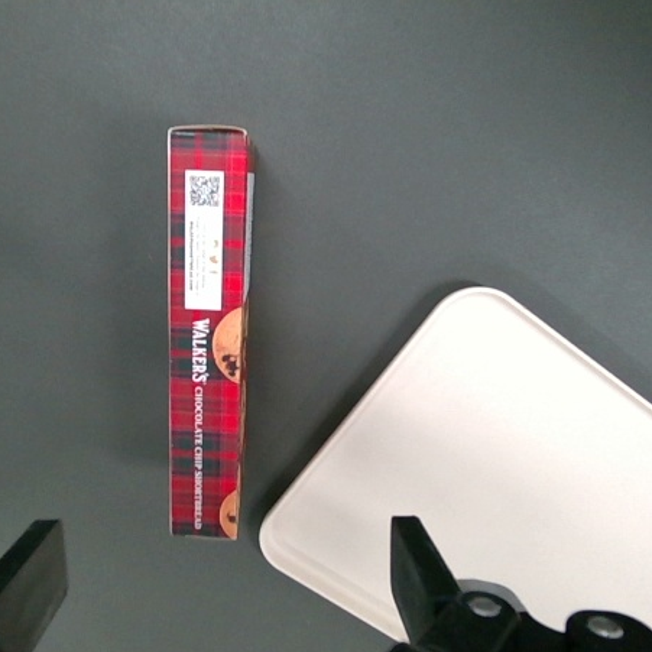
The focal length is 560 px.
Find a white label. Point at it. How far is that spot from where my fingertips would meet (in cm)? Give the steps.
Where the fingertips would meet: pixel (222, 519), depth ~ 16.3 cm
White label: pixel (206, 242), depth ~ 29.3 cm
Forward = object depth - fingertip depth = 29.3 - 16.3 = 13.0 cm
Right of the fingertips ~ -1.8 cm
Down from the fingertips ~ -10.4 cm
Total distance = sqrt(forward**2 + right**2 + down**2) = sqrt(13.0**2 + (-1.8)**2 + (-10.4)**2) = 16.7 cm
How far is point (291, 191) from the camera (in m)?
0.366
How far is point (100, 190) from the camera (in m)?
0.366
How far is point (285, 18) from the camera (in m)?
0.335
